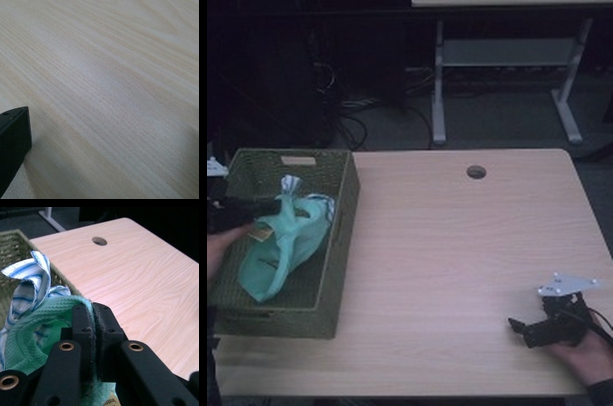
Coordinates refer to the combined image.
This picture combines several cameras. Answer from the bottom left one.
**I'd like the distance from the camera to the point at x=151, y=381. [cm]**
6 cm

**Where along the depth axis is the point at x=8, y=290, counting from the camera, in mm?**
336 mm

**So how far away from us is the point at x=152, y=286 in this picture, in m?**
0.50 m

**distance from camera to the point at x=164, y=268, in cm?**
57 cm

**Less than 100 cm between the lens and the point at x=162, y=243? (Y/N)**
Y

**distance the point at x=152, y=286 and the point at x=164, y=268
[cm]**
11 cm

